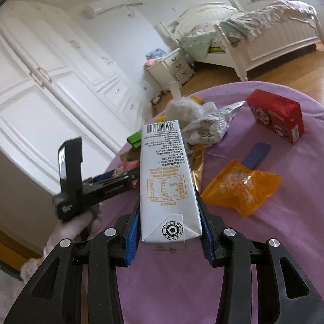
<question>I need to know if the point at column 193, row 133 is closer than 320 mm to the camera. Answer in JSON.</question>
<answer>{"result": true}</answer>
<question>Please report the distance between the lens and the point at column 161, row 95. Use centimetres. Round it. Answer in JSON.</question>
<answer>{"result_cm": 268}</answer>
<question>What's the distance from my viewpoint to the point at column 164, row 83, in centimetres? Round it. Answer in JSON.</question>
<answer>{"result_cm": 256}</answer>
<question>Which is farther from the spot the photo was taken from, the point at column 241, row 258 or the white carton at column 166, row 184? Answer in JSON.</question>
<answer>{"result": "white carton at column 166, row 184"}</answer>
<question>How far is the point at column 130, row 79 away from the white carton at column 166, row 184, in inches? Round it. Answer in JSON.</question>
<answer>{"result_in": 107}</answer>
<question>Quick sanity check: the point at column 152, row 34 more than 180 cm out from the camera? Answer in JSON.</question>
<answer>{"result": true}</answer>
